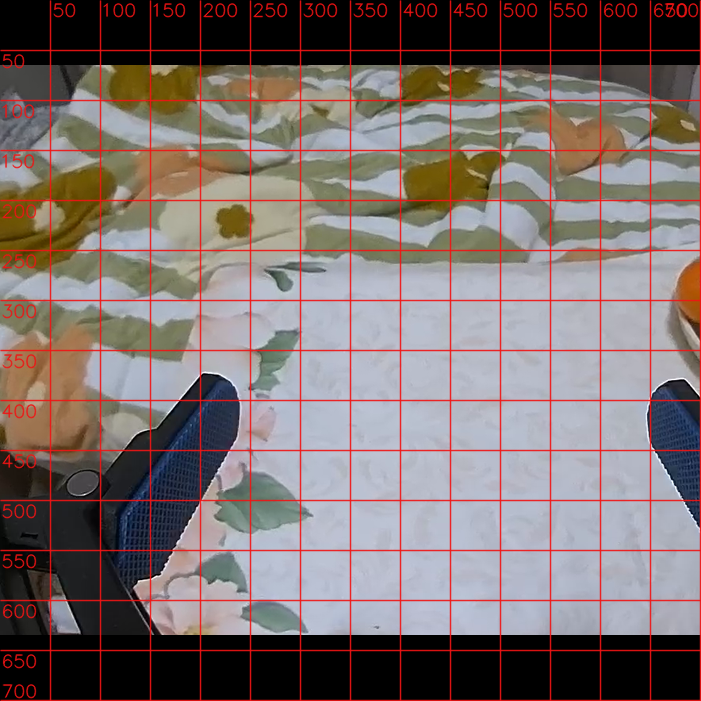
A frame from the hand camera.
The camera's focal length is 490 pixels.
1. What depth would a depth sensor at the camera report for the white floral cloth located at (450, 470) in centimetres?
34.6 cm
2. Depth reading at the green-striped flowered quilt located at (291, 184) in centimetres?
81.5 cm
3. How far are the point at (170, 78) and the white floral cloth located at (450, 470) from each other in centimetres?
102.8 cm
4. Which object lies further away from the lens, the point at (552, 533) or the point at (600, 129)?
The point at (600, 129)
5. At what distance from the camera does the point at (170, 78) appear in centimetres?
93.9 cm
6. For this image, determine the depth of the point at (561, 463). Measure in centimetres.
33.5 cm
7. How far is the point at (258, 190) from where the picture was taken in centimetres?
81.1 cm
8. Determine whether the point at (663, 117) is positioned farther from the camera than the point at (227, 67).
Nope
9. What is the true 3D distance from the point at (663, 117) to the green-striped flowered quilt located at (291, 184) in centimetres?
94.6 cm
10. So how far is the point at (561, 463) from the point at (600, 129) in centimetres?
87.2 cm
